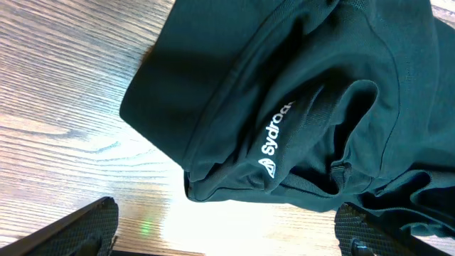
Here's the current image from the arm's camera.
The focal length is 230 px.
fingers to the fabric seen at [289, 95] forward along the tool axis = 73 millimetres
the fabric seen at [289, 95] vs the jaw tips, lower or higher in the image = Higher
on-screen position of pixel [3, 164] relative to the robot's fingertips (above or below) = Above
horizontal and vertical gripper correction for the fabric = Right: 40 millimetres; up: 26 millimetres
